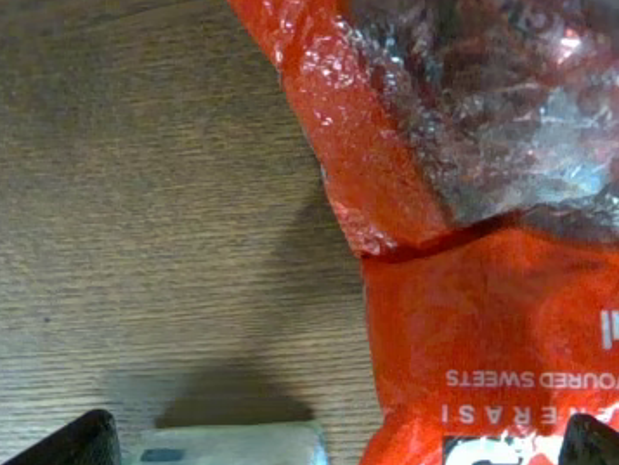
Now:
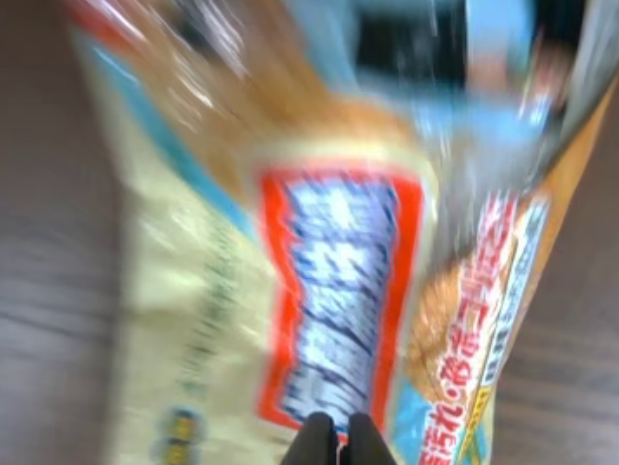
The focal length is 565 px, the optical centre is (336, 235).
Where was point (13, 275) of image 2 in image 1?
out of view
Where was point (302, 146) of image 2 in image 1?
out of view
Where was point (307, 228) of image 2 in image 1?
out of view
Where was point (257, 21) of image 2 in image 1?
out of view
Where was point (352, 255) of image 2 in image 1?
out of view
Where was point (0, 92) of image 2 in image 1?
out of view
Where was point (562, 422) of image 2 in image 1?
out of view
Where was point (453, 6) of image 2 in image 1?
out of view
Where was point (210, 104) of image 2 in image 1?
out of view
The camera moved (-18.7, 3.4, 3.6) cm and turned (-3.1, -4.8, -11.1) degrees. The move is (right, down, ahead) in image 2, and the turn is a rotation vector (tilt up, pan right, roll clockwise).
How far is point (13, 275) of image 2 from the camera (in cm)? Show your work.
Same point in image 1: out of view, so can't triangulate
Depth: about 20.1 cm
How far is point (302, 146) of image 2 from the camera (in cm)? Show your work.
Same point in image 1: out of view, so can't triangulate
Depth: about 13.1 cm
